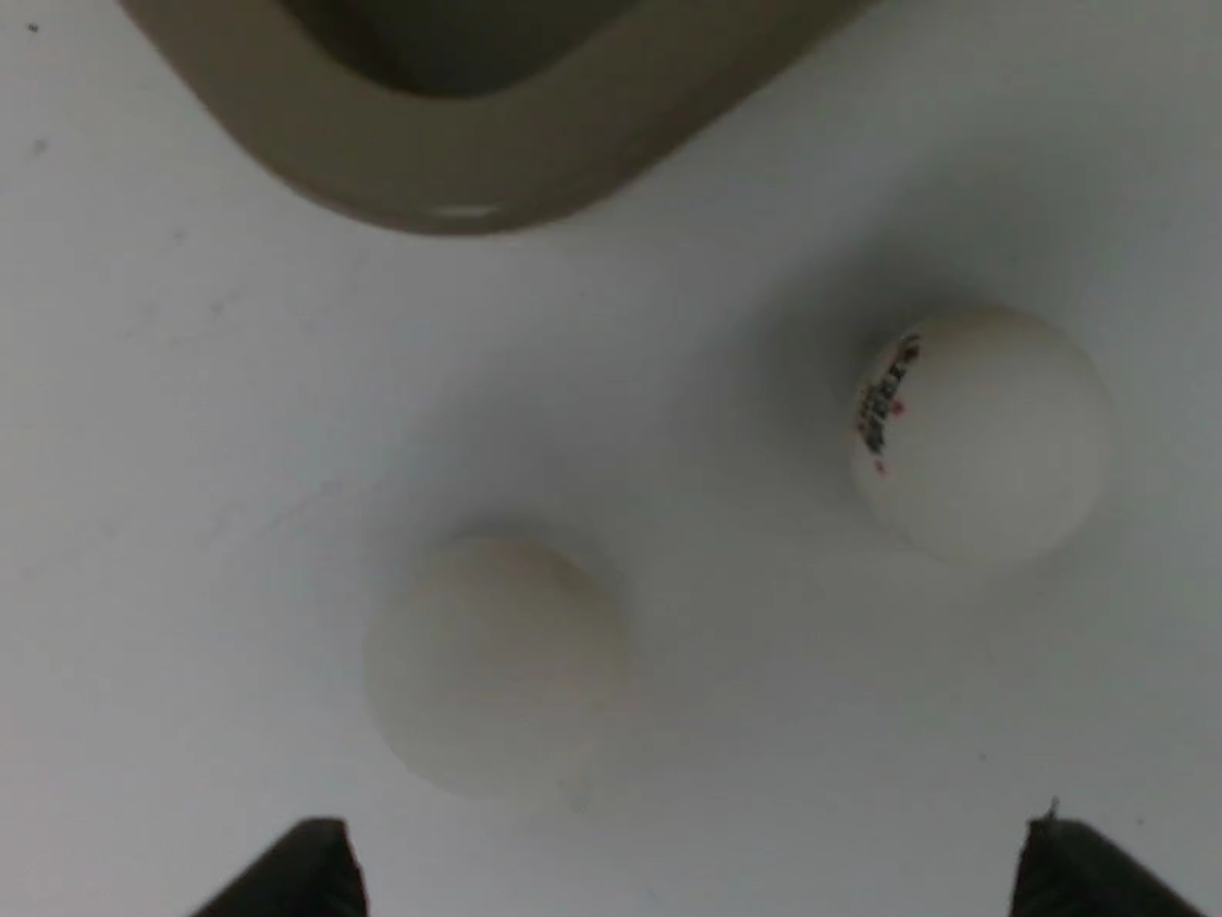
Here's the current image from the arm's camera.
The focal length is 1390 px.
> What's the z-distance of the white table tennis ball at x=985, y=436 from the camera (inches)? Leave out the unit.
8.0
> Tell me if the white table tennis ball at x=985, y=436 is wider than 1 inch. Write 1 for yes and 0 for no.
1
